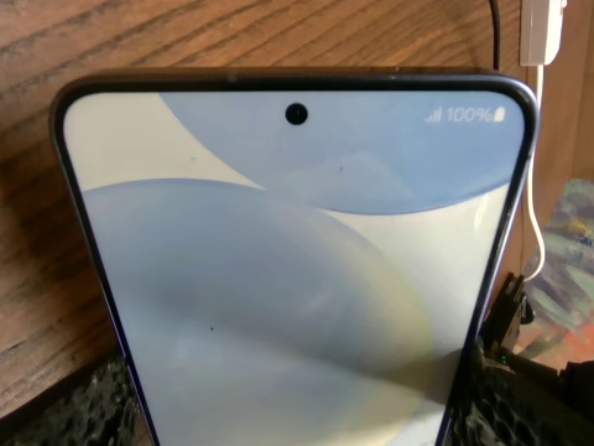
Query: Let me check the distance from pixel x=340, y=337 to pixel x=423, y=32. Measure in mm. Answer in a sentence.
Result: Pixel x=423, y=32 lies at a distance from pixel x=340, y=337 of about 228 millimetres.
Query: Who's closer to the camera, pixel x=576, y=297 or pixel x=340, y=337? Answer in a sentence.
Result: In this photo, of pixel x=576, y=297 and pixel x=340, y=337, the one closer to the camera is pixel x=340, y=337.
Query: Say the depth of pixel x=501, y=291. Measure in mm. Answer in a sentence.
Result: The distance between the lens and pixel x=501, y=291 is 536 millimetres.
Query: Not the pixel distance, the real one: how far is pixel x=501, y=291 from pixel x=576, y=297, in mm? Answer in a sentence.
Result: Measured point to point, pixel x=501, y=291 and pixel x=576, y=297 are 648 millimetres apart.
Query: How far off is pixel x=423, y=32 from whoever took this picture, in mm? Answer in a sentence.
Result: The distance from the camera to pixel x=423, y=32 is 246 millimetres.
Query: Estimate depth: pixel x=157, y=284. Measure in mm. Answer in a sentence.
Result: In this image, the depth of pixel x=157, y=284 is roughly 74 millimetres.
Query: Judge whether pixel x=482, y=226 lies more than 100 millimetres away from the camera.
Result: no
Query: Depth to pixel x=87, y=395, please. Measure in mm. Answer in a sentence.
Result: From where the picture was taken, pixel x=87, y=395 is about 70 millimetres away.
